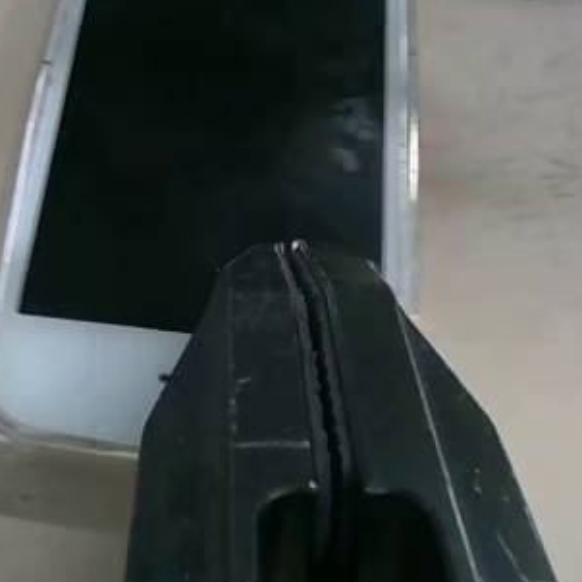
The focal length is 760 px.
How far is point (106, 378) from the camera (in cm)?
10.0
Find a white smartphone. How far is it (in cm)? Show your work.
Position in the image: (226, 105)
Edges: (31, 117), (416, 161)
Apparent size = √((416 − 31)² + (161 − 117)²) = 388 px
Real size ≈ 5.9 cm
Distance = focal length × real size / apparent size = 760 × 5.9 / 388 = 11.6 cm
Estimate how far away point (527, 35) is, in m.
0.132
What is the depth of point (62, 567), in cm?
9.2
